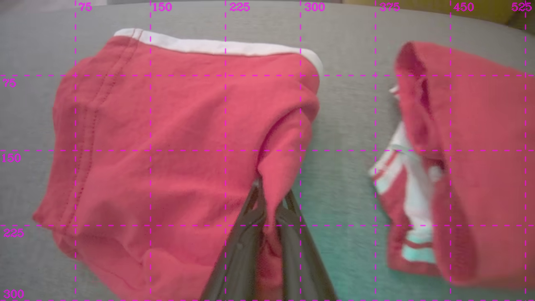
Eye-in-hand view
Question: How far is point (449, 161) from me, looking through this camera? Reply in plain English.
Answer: It's about 11 cm away.

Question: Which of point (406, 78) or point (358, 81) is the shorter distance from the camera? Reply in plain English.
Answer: Looks like point (406, 78).

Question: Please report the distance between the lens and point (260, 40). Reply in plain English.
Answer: It's about 23 cm away.

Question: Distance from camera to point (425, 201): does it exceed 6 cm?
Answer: Yes.

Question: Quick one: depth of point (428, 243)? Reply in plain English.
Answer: About 11 cm from the camera.

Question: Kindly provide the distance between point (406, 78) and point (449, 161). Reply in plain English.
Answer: It comes to 8 cm.

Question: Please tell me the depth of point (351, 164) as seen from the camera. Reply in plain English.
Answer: It's 15 cm away.

